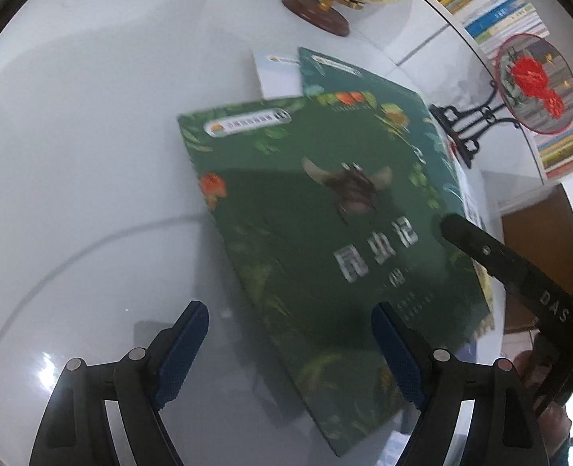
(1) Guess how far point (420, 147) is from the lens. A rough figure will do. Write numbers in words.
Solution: Nineteen centimetres
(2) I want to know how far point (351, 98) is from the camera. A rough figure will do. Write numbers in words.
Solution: Seventeen centimetres
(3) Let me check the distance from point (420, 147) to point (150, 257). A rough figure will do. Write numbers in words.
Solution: Twenty-three centimetres
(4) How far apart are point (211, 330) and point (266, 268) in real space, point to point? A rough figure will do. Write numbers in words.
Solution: Four centimetres
